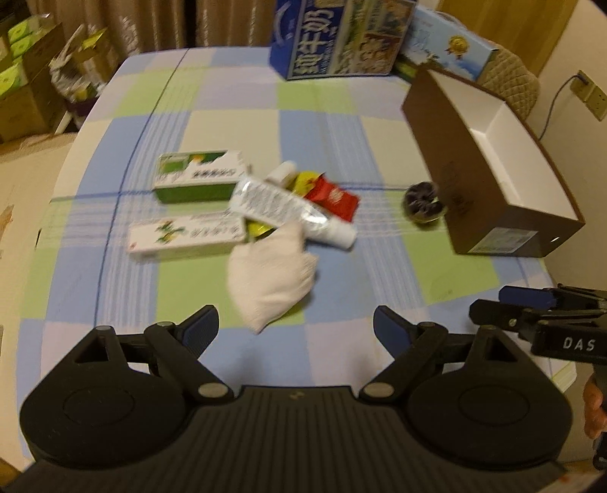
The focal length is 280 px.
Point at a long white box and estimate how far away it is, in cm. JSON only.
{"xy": [186, 237], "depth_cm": 27.6}
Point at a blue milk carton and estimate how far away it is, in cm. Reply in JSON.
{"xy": [338, 35], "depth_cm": 43.8}
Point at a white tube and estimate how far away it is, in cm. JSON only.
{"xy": [292, 210], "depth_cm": 30.8}
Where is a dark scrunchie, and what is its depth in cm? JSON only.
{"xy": [423, 203], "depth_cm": 34.5}
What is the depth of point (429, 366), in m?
0.073
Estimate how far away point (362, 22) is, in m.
0.423
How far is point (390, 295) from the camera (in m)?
0.304
